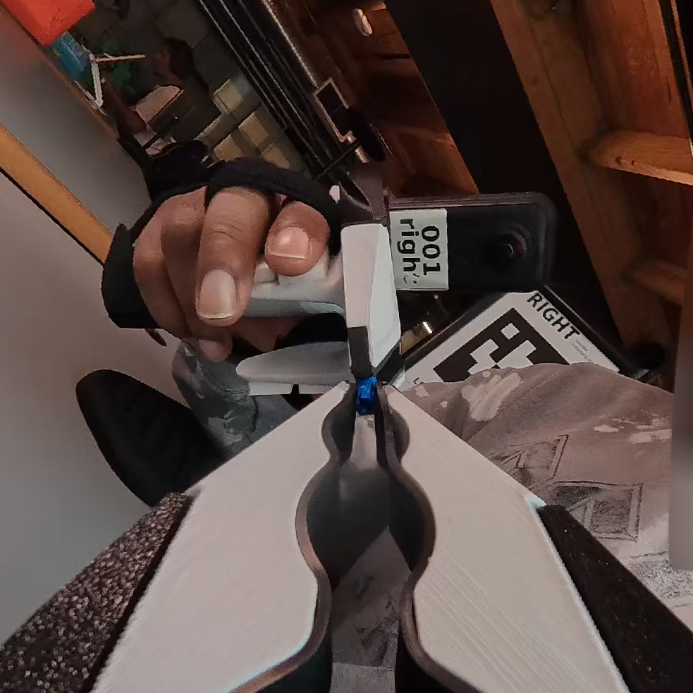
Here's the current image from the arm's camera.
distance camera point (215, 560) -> About 8.0cm from the camera.
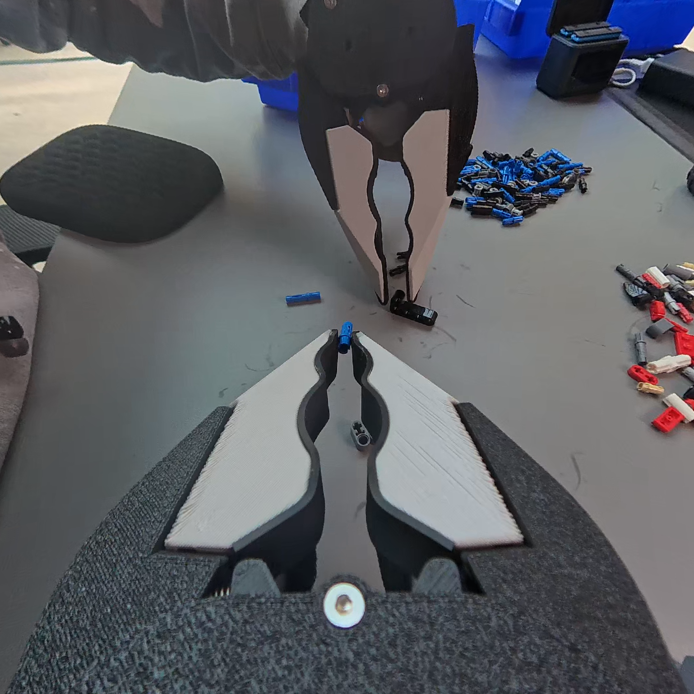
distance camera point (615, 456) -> About 18.9cm from the camera.
